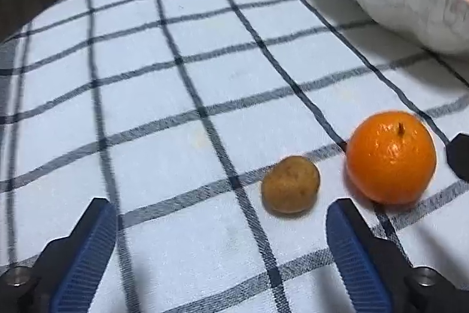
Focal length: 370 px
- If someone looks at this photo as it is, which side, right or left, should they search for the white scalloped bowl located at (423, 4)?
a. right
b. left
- a.
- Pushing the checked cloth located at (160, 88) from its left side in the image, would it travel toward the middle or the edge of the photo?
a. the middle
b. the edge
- a.
